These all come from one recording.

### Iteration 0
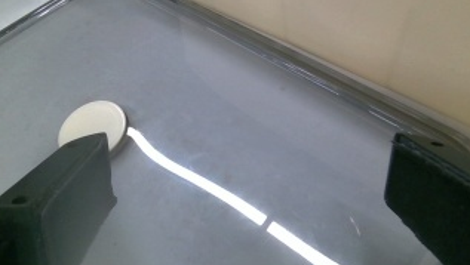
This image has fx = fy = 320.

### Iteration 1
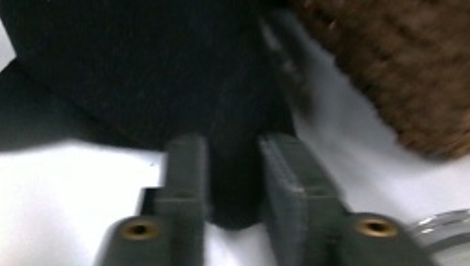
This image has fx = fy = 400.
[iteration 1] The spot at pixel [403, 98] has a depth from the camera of eleven centimetres.
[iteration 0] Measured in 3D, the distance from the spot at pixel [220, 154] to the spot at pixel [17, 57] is seventeen centimetres.
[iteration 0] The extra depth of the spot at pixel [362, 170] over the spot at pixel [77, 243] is six centimetres.
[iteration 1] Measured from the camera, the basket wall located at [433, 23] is nine centimetres away.
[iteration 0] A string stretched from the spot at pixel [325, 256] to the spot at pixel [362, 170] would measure four centimetres.
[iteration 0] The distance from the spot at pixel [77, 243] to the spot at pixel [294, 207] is eight centimetres.
